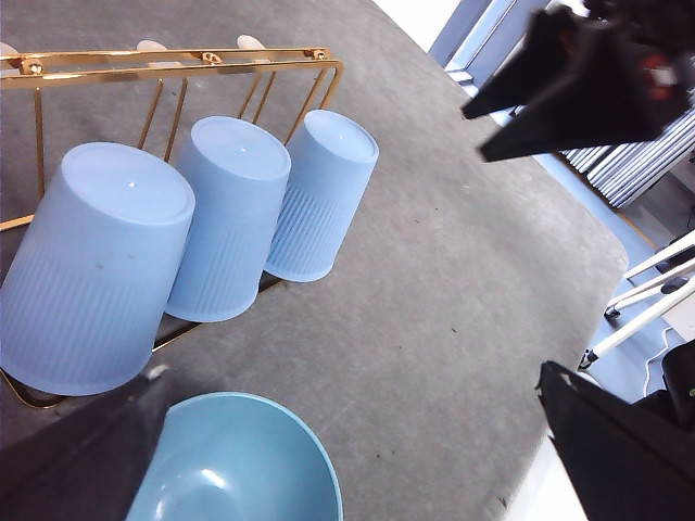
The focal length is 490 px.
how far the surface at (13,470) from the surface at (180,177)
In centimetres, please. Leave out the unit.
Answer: 18.1
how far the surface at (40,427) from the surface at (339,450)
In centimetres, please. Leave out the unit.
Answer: 18.8
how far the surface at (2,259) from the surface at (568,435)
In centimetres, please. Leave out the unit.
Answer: 35.1
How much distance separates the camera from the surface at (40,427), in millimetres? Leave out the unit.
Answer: 276
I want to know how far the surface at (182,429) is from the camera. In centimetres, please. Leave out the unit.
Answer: 27.4
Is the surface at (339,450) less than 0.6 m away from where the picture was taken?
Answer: yes
